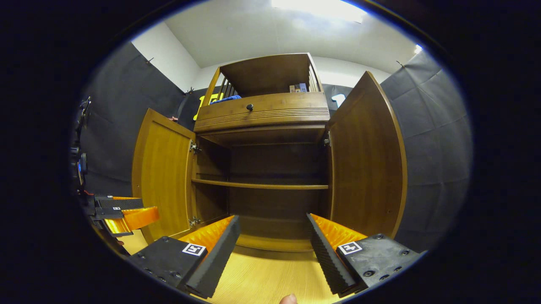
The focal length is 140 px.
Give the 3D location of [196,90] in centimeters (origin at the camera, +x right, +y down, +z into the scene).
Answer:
(-80.3, -79.1, 114.1)

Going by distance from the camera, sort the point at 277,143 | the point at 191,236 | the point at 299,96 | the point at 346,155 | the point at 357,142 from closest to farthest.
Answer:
the point at 191,236
the point at 357,142
the point at 346,155
the point at 299,96
the point at 277,143

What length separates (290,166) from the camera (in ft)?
2.611

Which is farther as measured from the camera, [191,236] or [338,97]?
[338,97]

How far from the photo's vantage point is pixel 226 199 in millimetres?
833

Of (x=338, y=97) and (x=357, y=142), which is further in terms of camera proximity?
(x=338, y=97)

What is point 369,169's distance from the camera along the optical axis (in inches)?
7.73

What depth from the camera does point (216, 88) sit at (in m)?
1.129

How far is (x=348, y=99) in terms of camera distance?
9.84 inches

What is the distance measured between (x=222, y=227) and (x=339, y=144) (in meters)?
0.350

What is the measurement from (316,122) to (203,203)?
65.6cm

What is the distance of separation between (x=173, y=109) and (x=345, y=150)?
134.2 cm

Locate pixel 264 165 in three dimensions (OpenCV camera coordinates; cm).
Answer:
(-4.4, 7.0, 83.4)

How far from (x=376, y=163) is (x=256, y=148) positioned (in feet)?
2.436

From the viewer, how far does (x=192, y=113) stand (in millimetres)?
1086

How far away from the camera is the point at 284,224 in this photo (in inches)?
28.83

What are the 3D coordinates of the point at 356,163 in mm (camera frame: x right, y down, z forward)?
(181, 20, 249)

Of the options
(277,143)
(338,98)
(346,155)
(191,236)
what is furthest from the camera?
(338,98)

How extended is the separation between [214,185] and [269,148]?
0.420 m

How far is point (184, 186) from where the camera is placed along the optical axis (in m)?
0.463

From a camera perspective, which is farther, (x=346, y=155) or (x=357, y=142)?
(x=346, y=155)

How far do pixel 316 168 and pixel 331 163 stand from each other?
0.382 metres

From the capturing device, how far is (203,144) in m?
0.589
